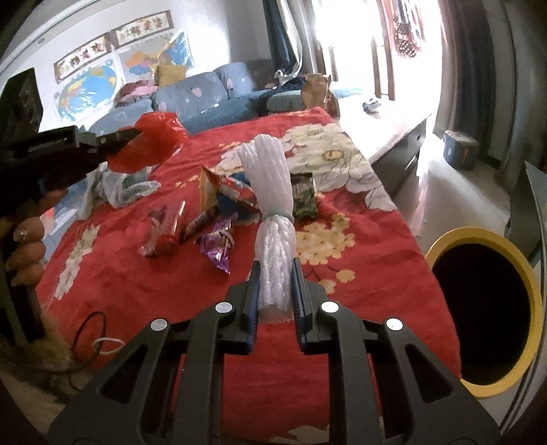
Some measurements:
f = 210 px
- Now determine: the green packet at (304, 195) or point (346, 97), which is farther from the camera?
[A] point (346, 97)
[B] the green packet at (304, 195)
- [A]
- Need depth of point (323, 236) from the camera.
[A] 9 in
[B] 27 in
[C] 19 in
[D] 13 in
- [A]
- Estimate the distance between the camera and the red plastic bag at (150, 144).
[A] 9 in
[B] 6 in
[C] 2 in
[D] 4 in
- [B]
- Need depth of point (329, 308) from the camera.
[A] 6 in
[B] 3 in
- [B]
